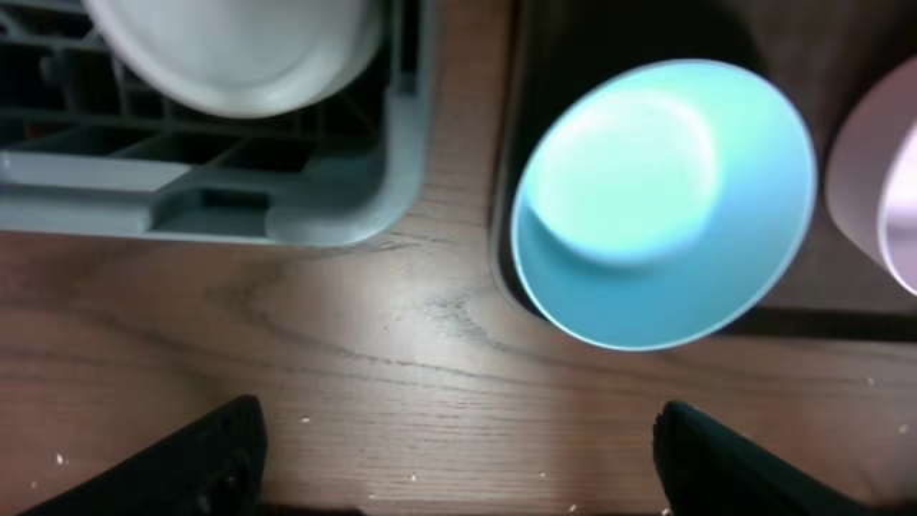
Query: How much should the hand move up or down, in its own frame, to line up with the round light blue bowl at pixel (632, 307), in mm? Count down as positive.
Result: 47
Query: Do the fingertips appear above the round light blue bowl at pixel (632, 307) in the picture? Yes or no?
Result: no
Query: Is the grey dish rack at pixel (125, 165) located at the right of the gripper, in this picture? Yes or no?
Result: no
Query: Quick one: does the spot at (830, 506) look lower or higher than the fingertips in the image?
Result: lower
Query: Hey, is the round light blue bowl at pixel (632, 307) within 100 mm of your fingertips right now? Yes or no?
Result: no
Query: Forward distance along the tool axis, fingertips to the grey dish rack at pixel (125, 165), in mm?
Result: 70
